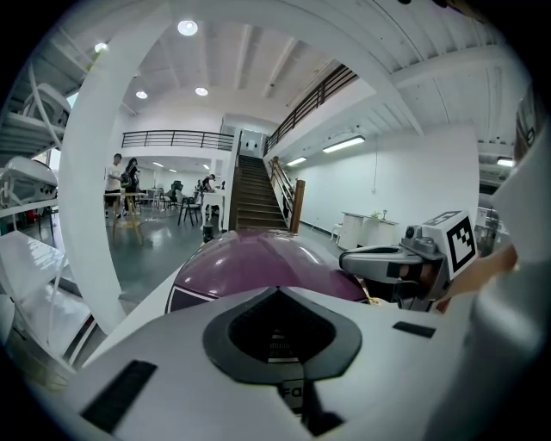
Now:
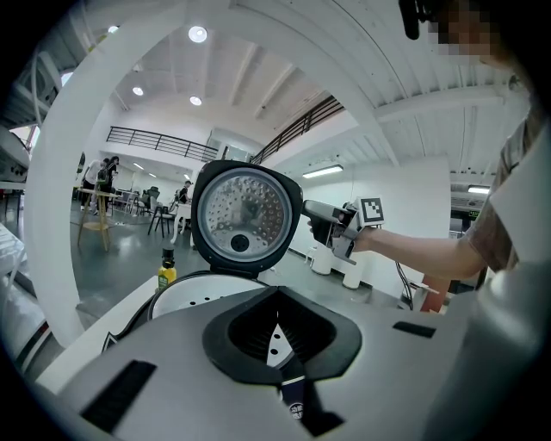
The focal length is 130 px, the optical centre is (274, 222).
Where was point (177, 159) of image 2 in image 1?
[194, 151]
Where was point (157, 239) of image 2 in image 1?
[187, 228]
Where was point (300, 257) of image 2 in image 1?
[325, 234]
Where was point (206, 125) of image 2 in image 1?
[216, 113]
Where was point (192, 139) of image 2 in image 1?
[205, 130]
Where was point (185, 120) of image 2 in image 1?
[195, 112]
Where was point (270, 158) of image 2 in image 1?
[287, 136]
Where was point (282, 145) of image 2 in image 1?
[298, 122]
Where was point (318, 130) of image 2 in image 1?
[334, 101]
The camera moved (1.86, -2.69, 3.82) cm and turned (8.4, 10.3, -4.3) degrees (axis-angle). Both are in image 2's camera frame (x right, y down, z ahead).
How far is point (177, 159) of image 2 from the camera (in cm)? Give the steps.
In image 1: (194, 151)
Lens distortion: too large to triangulate
Estimated depth ≈ 457.4 cm
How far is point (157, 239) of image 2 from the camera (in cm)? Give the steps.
In image 1: (187, 228)
Lens distortion: too large to triangulate
Estimated depth ≈ 202.5 cm
